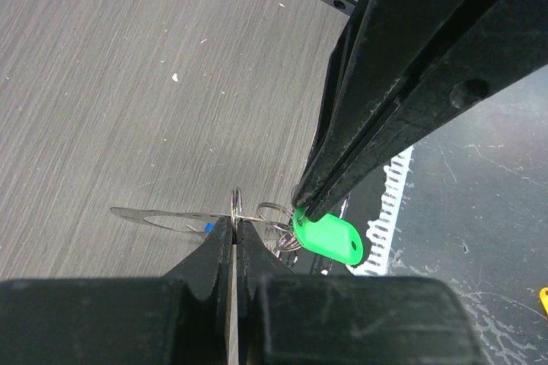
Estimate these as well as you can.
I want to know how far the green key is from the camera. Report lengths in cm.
15.1 cm.
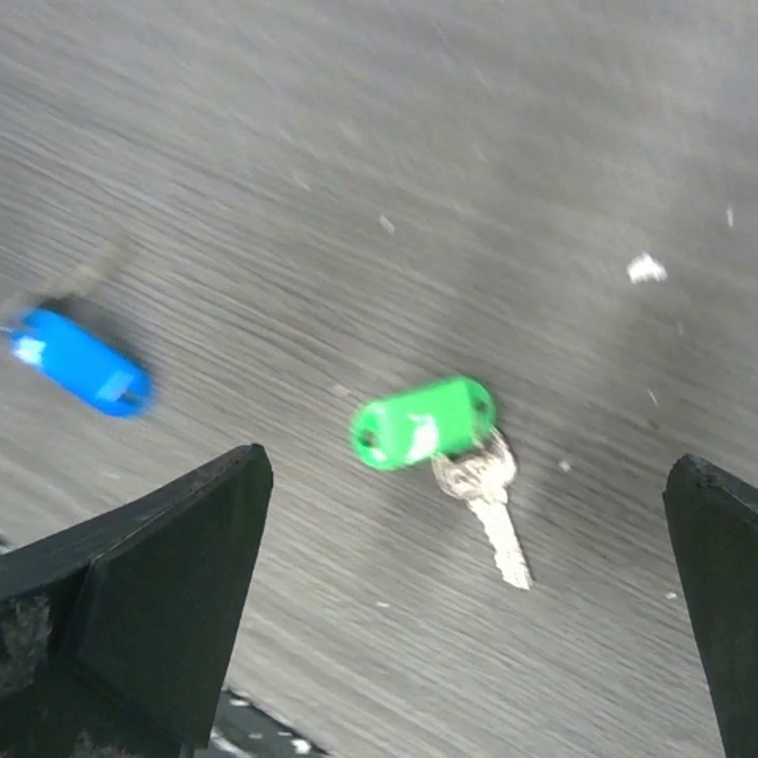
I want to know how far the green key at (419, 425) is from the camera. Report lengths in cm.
21.3 cm.
